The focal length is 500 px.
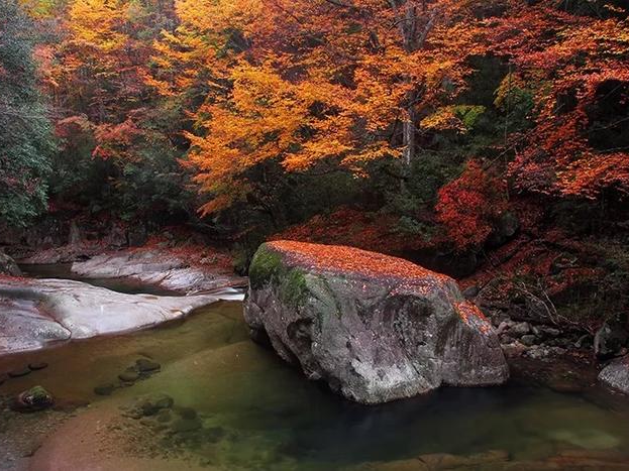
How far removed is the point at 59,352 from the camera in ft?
34.5

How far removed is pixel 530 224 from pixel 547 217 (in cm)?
50

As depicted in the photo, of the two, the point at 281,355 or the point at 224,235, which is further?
the point at 224,235

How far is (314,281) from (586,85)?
6240 mm

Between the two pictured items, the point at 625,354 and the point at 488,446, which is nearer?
the point at 488,446

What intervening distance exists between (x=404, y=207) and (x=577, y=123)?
14.9 ft

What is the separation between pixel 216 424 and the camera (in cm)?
738

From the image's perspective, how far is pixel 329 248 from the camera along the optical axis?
11088 mm

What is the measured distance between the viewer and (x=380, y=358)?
827 centimetres

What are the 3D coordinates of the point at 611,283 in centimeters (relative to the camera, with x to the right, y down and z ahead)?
(574, 94, 969)

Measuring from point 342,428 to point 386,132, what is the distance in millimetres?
11506

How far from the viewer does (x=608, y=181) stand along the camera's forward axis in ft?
31.6

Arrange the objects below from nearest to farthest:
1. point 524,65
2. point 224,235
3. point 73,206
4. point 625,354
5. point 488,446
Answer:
point 488,446 < point 625,354 < point 524,65 < point 224,235 < point 73,206

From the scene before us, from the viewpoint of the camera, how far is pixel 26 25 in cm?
1337

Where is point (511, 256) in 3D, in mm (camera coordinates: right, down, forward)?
(5207, 560, 13238)

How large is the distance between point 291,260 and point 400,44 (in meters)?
9.35

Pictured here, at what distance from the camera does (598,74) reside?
30.2 ft

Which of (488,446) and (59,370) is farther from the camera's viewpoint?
(59,370)

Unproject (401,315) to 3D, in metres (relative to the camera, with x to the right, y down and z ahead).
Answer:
(1.50, 1.37, 8.62)

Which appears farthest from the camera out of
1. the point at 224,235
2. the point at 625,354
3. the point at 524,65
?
the point at 224,235

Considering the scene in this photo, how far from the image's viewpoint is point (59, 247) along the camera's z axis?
89.7ft

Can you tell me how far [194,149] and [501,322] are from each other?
42.8 feet

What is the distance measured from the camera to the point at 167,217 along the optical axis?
2619 cm
